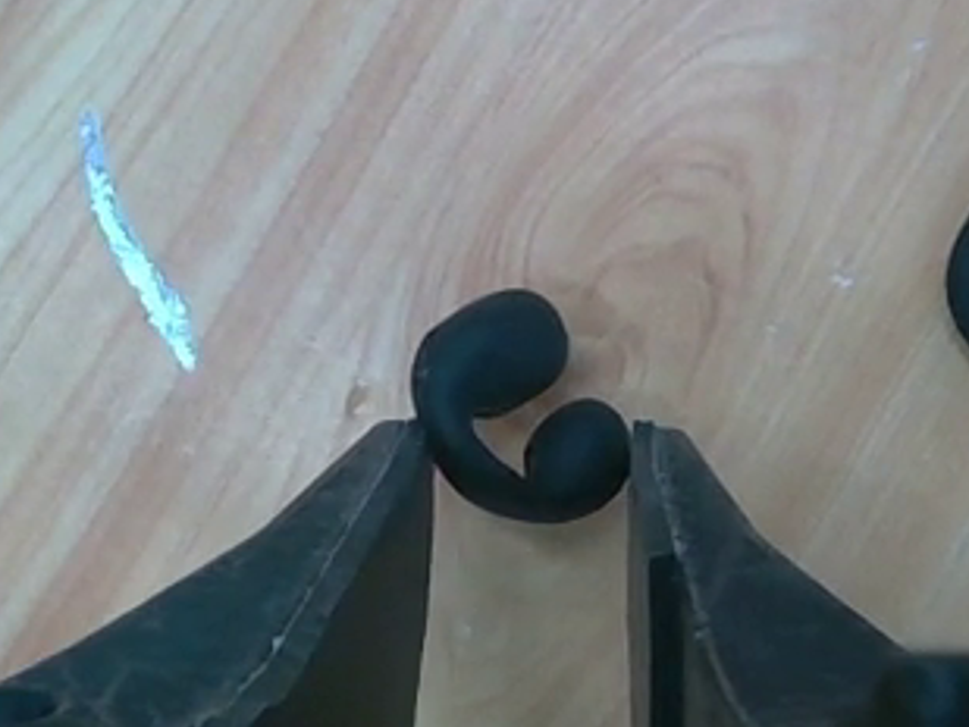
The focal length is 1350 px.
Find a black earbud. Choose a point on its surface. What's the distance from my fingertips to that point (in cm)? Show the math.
Where the fingertips would meet: at (512, 468), depth: about 14.9 cm
Black earbud: at (493, 358), depth: about 15.3 cm
Ahead = object depth - fingertip depth = 15.3 - 14.9 = 0.4 cm
Right of the fingertips: about -0.2 cm
Down from the fingertips: about -1.2 cm
Straight-line distance = sqrt(ahead^2 + right^2 + down^2) = sqrt(0.4^2 + (-0.2)^2 + (-1.2)^2) = 1.3 cm
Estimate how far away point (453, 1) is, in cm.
16.2
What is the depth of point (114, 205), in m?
0.167
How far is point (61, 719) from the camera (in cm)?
7.2
